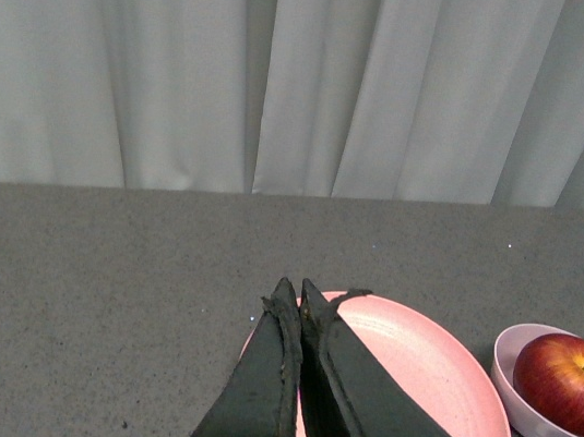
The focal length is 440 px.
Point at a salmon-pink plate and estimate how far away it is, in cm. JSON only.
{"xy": [428, 362], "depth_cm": 42.0}
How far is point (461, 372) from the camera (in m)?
0.402
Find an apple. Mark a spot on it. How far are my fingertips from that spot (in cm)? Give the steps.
Where the fingertips would meet: at (293, 289), depth ~ 10.2 cm
Apple: at (557, 366), depth ~ 35.5 cm
Ahead = object depth - fingertip depth = 35.5 - 10.2 = 25.3 cm
Right of the fingertips ~ 24.3 cm
Down from the fingertips ~ 11.1 cm
Straight-line distance = sqrt(ahead**2 + right**2 + down**2) = sqrt(25.3**2 + 24.3**2 + 11.1**2) = 36.8 cm
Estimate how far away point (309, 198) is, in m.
0.684
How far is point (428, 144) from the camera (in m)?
0.651
